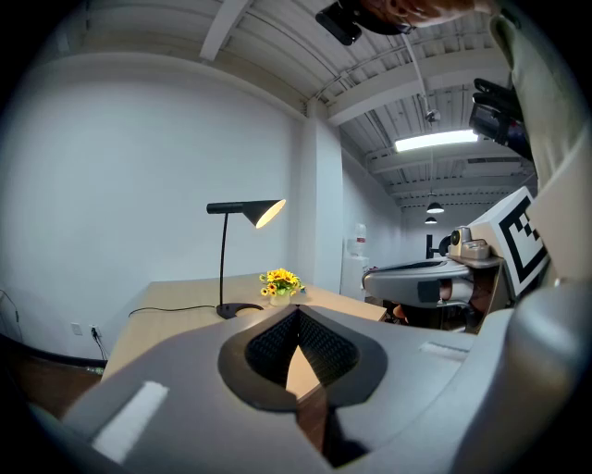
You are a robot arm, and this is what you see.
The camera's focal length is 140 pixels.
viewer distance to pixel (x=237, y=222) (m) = 1.0
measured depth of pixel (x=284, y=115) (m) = 1.3
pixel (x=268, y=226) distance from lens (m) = 1.2
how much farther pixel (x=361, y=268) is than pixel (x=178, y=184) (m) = 0.9
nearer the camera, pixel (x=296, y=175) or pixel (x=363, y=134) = pixel (x=296, y=175)
